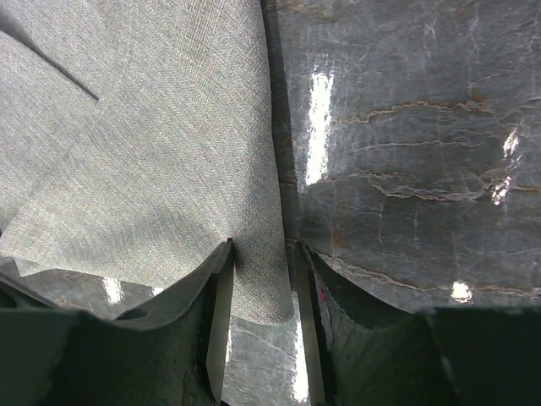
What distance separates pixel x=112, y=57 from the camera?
17.2 cm
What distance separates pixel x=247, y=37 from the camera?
13.0 cm
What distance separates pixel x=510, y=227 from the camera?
11.3 cm
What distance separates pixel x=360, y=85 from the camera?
12.2 cm
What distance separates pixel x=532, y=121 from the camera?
10.1 cm
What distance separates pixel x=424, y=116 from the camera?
11.5 cm
